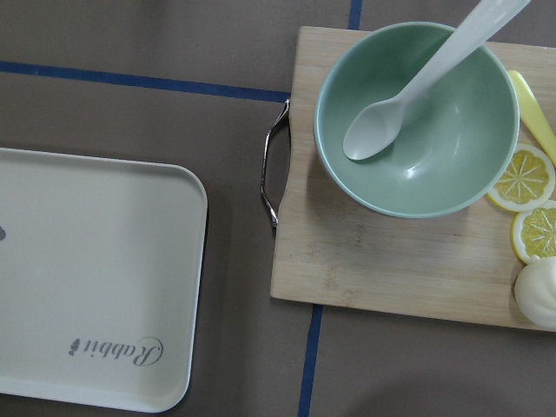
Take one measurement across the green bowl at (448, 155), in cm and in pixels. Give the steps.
Actual span ≈ 13.7 cm
Edge pixels: (330, 72), (503, 171)
Apparent span = √((503 - 330)² + (171 - 72)²) = 199 px
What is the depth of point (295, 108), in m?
0.351
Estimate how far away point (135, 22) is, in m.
0.373
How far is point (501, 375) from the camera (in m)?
0.346
